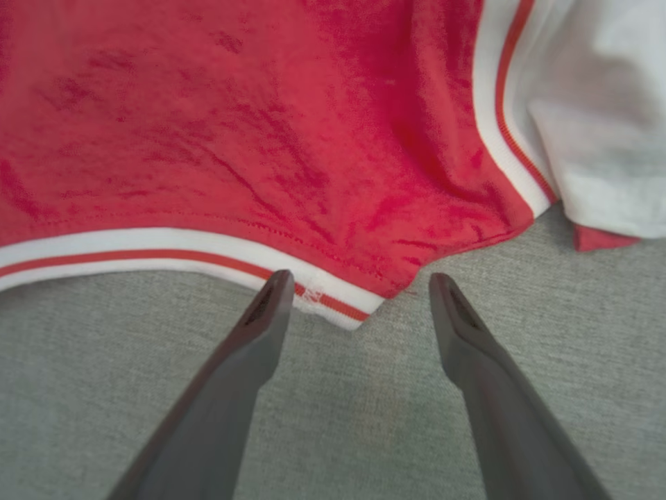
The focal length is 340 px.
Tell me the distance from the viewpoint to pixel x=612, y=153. 9.6 centimeters
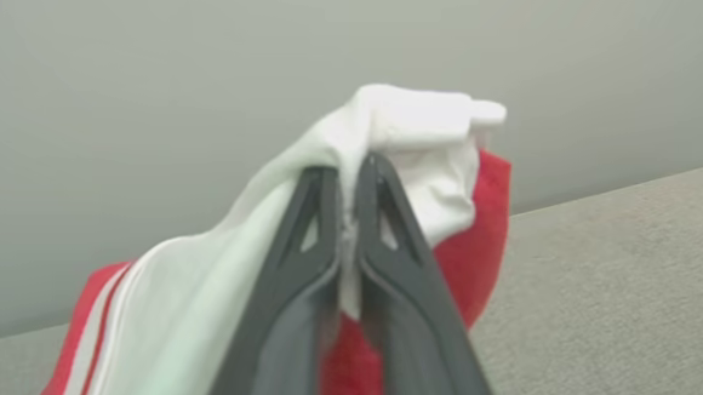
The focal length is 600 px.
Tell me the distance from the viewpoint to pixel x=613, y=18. 68.4 centimeters
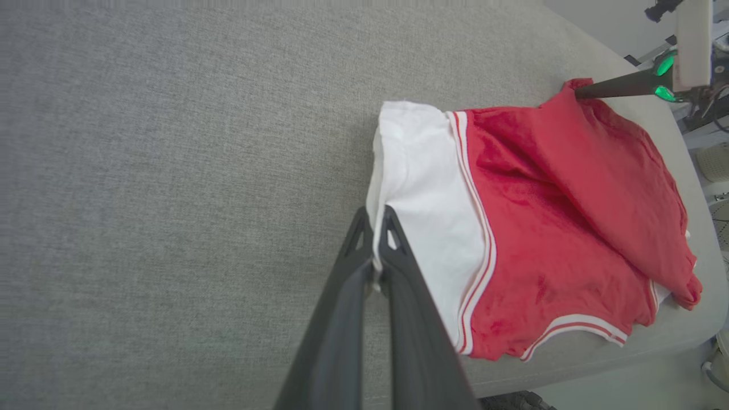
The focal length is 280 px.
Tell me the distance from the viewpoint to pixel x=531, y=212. 23.5 centimeters
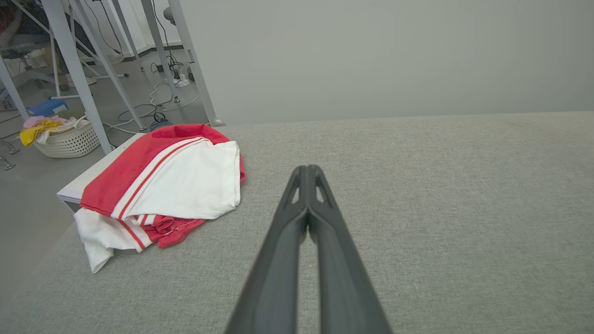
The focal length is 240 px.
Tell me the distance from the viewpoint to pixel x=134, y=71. 228.2 centimeters
